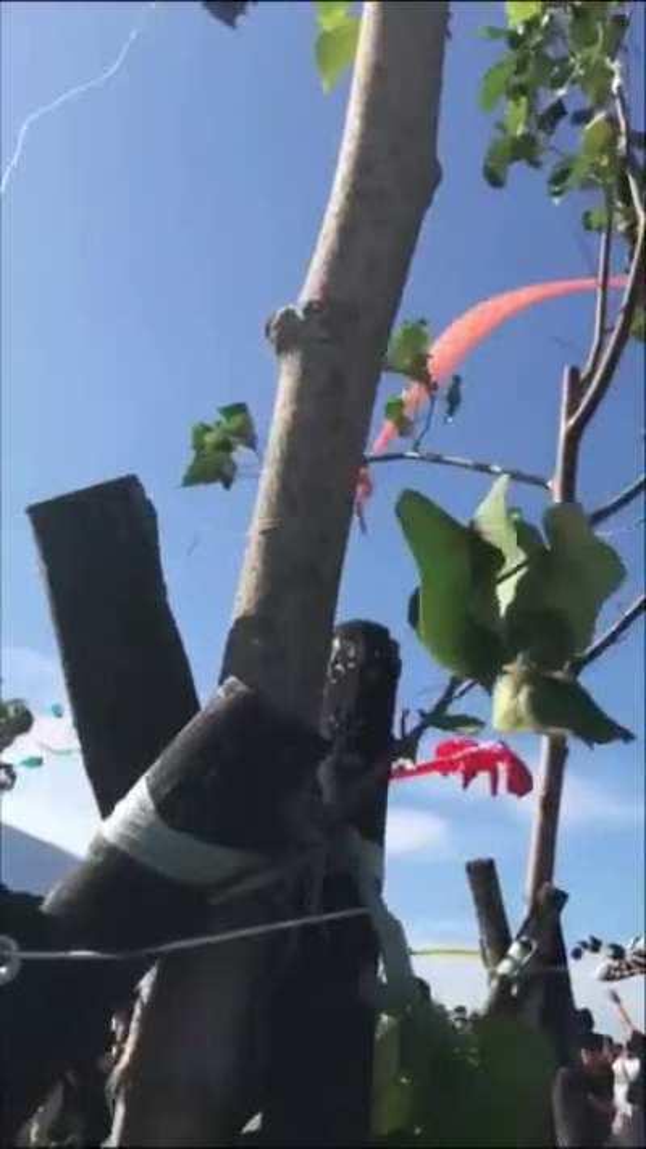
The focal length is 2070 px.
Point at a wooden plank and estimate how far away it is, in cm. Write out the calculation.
Position in the image: (115, 631)
Edges: (92, 488), (128, 789)
Apparent span = sqrt((128 - 92)**2 + (789 - 488)**2) = 303 px
Real span ~ 21.8 cm
Distance from the camera = focal length * real span / apparent span = 2070 * 21.8 / 303 = 148.9 cm
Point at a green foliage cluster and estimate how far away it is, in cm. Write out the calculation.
Position in the image: (514, 606)
Edges: (417, 493), (595, 742)
Apparent span = sqrt((595 - 417)**2 + (742 - 493)**2) = 306 px
Real span ~ 21.2 cm
Distance from the camera = focal length * real span / apparent span = 2070 * 21.2 / 306 = 143.4 cm
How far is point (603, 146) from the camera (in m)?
2.154
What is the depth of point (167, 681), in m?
1.487
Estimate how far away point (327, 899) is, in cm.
142.2
